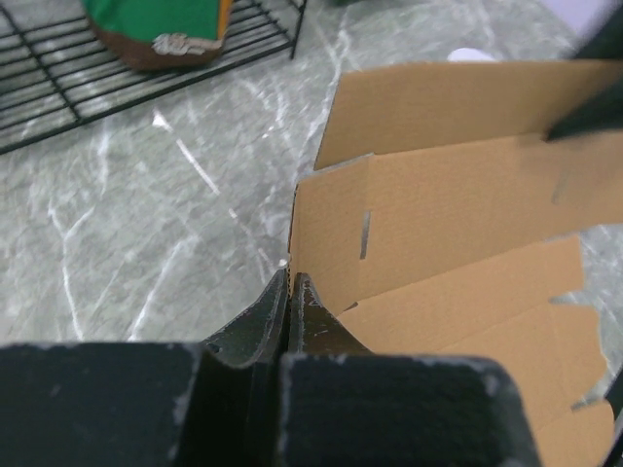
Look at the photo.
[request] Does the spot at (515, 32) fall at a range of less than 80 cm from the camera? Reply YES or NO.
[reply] YES
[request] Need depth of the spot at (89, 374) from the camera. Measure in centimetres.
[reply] 3.3
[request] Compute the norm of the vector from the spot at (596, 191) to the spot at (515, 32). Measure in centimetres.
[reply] 34.7
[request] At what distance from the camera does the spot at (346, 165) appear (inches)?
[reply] 7.2
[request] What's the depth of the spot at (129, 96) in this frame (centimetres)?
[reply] 32.4
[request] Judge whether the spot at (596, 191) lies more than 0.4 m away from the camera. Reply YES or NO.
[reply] NO
